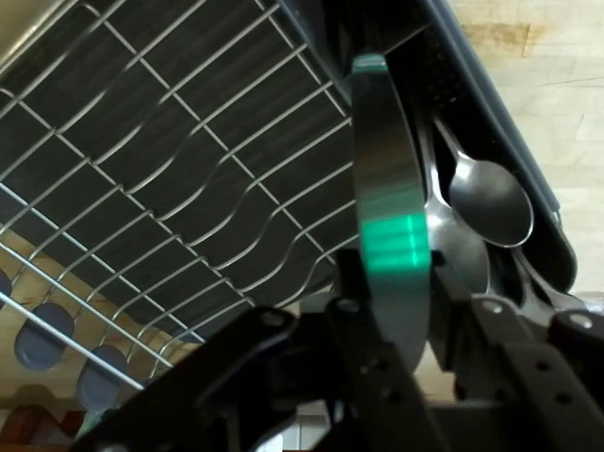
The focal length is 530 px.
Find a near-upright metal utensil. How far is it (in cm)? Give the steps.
Location: (490, 200)
Edges: (451, 207), (495, 164)
Size in pixels = √((495 − 451)² + (207 − 164)²) = 62 px
True size ≈ 3.1 cm
Depth = focal length × true size / size in pixels = 530 × 3.1 / 62 = 26.5 cm
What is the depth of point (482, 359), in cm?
11.2
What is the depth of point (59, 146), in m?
0.393
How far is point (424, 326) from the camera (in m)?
0.153
